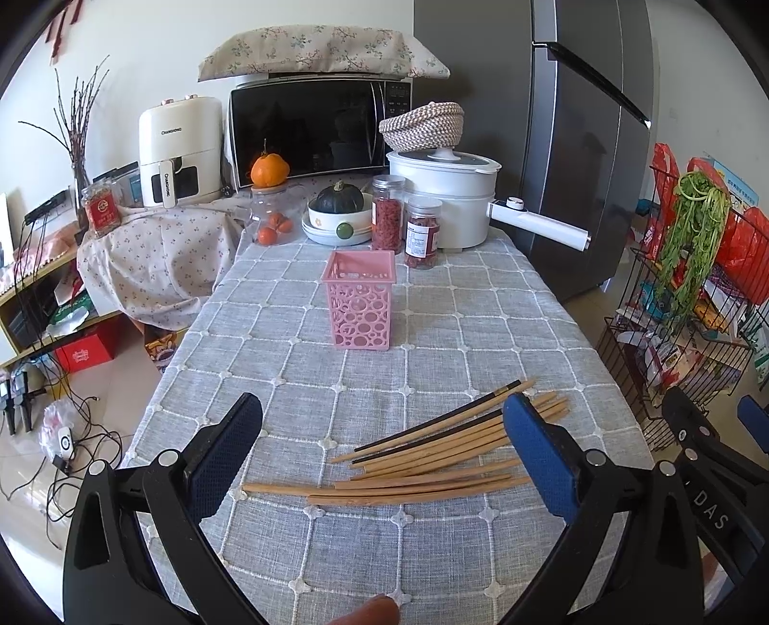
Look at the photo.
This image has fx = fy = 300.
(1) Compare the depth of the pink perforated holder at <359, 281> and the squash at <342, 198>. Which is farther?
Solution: The squash.
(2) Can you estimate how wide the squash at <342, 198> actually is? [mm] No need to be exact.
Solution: 96mm.
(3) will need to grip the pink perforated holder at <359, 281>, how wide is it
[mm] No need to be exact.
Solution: 70mm.
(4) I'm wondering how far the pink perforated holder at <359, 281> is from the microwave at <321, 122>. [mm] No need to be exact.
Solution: 519mm.
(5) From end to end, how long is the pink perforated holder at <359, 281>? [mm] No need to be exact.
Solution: 121mm.
